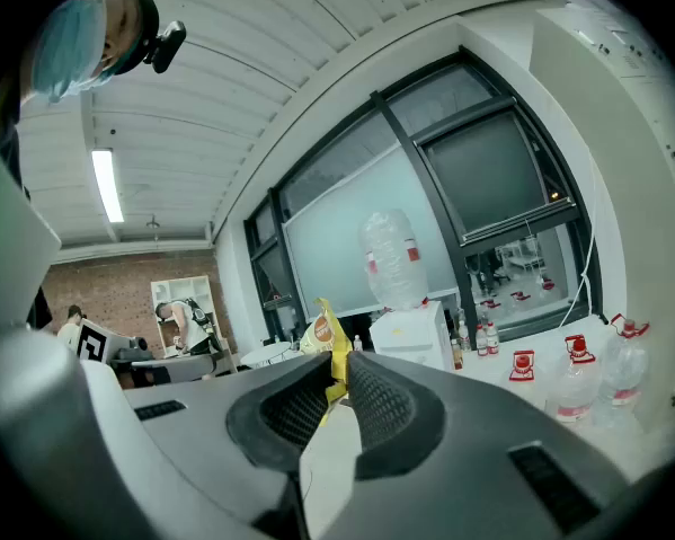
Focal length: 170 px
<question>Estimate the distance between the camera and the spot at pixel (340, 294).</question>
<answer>1.75 m</answer>
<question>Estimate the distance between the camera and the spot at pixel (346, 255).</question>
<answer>1.66 m</answer>
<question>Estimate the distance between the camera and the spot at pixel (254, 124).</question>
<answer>1.48 m</answer>
